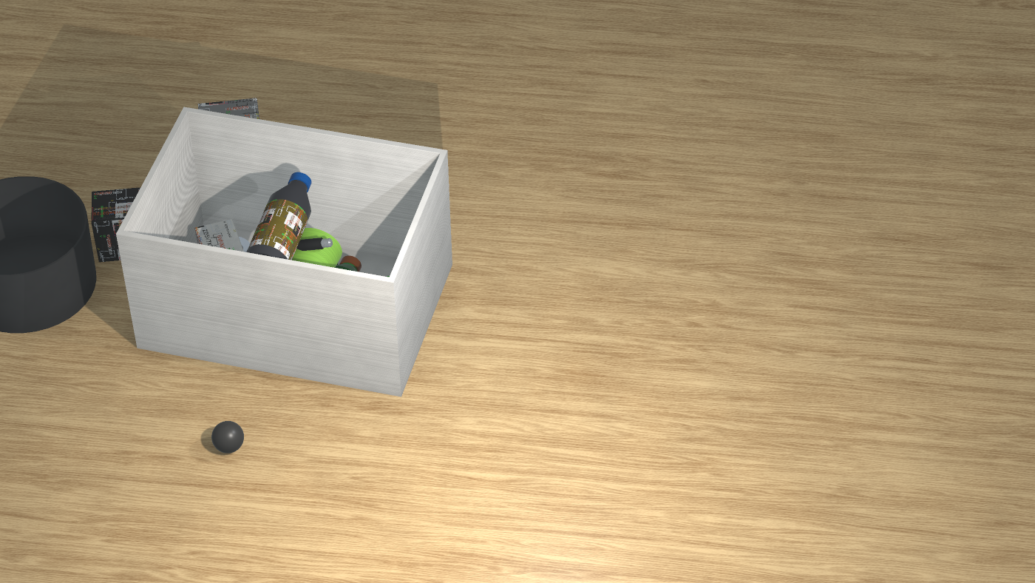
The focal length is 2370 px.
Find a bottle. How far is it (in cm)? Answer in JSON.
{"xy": [283, 220], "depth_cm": 315.8}
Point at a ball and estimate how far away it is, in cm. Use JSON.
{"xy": [228, 436], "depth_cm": 310.1}
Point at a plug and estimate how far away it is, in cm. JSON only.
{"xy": [314, 243], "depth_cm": 318.4}
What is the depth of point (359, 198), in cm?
331.4
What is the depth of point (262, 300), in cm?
313.0
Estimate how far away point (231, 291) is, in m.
3.131
